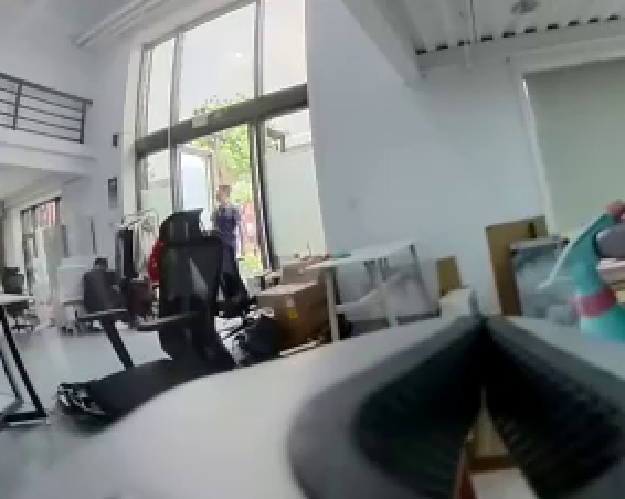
<question>In this image, is the bottle at (x=612, y=323) over 0.08 m away from the camera? Return a boolean.</question>
<answer>true</answer>
<question>Camera-to-point at (x=297, y=133) range (metres)? Tell me briefly.</question>
<answer>Looks like 4.25 m.</answer>
<question>Distance, the point at (x=202, y=285) to the point at (x=619, y=36) (metres)? Tell me briefly.</question>
<answer>Just about 4.17 m.</answer>
<question>Compute the depth difference, the point at (x=608, y=179) minus the point at (x=202, y=285). Answer in metres. Tell me briefly.</question>
<answer>Just about 0.67 m.</answer>
<question>How much farther into the scene does the point at (x=164, y=129) lie than the point at (x=266, y=56) (metres)? Tell me briefly.</question>
<answer>Approximately 0.95 m.</answer>
<question>Find the depth of the point at (x=619, y=36). Answer in metres. Tell me briefly.</question>
<answer>1.90 m or so.</answer>
